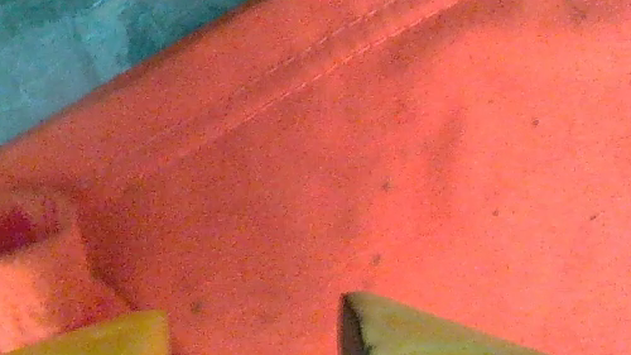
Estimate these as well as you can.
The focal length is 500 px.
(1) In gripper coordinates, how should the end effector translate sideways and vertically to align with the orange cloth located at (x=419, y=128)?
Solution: Right: 1.4 inches and up: 1.1 inches
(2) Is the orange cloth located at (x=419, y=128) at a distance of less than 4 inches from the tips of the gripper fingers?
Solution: Yes
